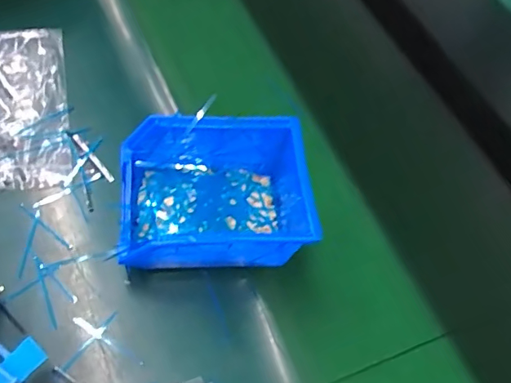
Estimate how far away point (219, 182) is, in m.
0.331
